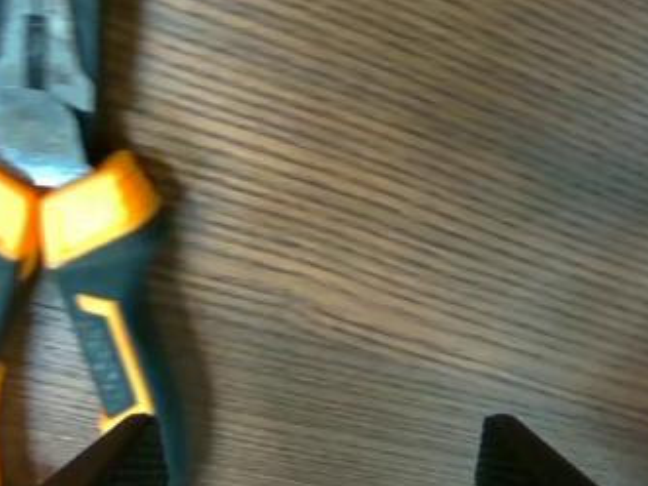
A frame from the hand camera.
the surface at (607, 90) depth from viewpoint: 12.4 cm
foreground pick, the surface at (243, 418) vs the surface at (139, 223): the surface at (139, 223)
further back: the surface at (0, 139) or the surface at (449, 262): the surface at (449, 262)
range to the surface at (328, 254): 13.5 cm
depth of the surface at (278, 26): 11.6 cm
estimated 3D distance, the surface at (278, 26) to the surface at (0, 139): 5.2 cm
